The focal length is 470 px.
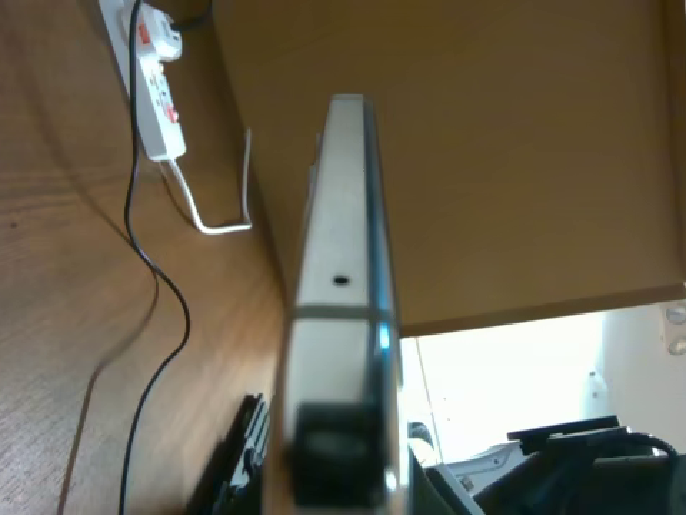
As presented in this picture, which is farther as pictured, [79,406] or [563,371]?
[563,371]

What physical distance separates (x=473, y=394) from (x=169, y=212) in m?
2.919

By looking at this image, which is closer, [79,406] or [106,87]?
[79,406]

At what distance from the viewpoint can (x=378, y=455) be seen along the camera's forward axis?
0.194ft

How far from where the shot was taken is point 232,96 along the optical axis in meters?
0.859

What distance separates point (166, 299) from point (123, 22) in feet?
0.967

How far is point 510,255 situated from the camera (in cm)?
88.7

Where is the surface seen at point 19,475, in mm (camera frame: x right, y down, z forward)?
(-197, 133, 283)

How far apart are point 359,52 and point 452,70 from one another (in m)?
0.169

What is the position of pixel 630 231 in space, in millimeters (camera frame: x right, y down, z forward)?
(542, -50, 858)

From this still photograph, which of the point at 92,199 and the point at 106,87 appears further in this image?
the point at 106,87

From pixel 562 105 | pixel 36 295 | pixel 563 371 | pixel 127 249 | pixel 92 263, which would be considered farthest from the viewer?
pixel 563 371

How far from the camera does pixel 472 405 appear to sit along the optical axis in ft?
10.178

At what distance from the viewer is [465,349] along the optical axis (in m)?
2.990

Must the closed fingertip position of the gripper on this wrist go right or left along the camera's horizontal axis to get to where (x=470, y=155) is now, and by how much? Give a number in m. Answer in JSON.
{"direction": "right", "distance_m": 0.234}

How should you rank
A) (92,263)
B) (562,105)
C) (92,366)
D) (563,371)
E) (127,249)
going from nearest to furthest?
(92,366), (92,263), (127,249), (562,105), (563,371)

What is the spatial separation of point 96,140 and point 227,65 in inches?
20.01

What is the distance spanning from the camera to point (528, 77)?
80.7cm

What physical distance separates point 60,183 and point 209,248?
0.262 m

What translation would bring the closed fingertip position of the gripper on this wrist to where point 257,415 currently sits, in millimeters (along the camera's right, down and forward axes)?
(-115, 178, 529)

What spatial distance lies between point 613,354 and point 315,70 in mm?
2821

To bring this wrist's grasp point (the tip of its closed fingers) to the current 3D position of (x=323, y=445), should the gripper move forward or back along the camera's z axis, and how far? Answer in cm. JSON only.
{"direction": "back", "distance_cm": 3.6}

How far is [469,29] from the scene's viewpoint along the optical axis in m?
0.800

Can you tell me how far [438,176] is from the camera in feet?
2.832

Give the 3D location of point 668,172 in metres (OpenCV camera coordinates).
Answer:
(0.592, -0.155, 0.827)

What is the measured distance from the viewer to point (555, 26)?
784 millimetres

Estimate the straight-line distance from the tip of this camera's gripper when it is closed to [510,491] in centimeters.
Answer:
21.1
